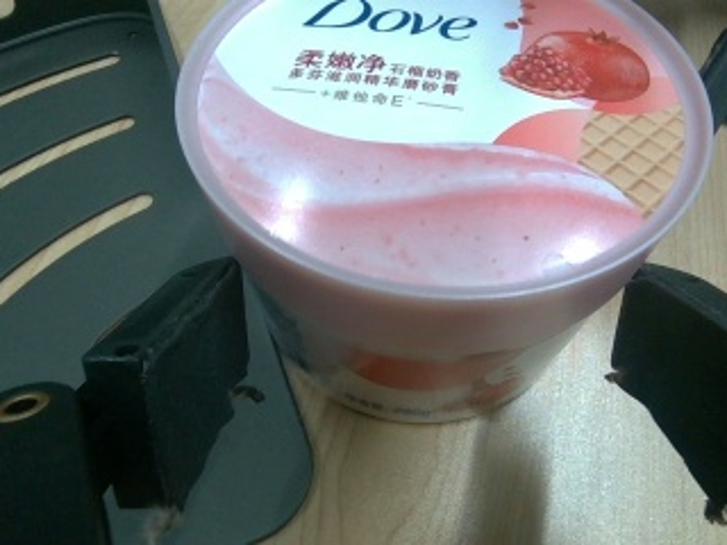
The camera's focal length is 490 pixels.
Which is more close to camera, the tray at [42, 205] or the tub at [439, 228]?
tub
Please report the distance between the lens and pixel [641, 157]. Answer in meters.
0.069
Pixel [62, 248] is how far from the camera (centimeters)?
16.1
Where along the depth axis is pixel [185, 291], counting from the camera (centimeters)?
8.2
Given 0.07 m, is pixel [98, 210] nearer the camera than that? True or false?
false
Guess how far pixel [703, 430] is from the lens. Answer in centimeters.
6.9
